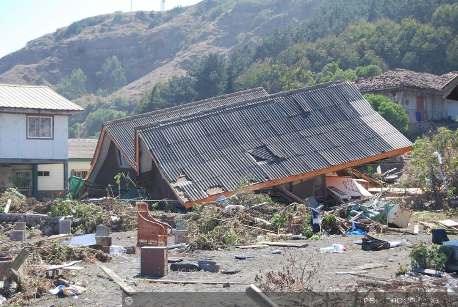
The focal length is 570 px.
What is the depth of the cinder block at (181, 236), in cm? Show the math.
Edge pixels: (180, 229), (180, 243)
Physical size: about 31.0 cm
Size in the image = 243 - 229 = 14 px
Depth = focal length * physical size / size in the image = 570 * 31.0 / 14 = 1262.1 cm
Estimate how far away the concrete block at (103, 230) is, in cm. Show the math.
Edge pixels: (95, 230), (110, 230)
Physical size: about 33.5 cm
Size in the image = 110 - 95 = 15 px
Depth = focal length * physical size / size in the image = 570 * 33.5 / 15 = 1273.0 cm
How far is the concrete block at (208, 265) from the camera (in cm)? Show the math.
Edge pixels: (197, 264), (219, 267)
Physical size: about 39.2 cm
Size in the image = sqrt((219 - 197)^2 + (267 - 264)^2) = 22 px
Depth = focal length * physical size / size in the image = 570 * 39.2 / 22 = 1015.6 cm
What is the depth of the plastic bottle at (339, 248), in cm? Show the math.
Edge pixels: (332, 248), (346, 248)
Physical size: about 27.7 cm
Size in the image = 346 - 332 = 14 px
Depth = focal length * physical size / size in the image = 570 * 27.7 / 14 = 1127.8 cm
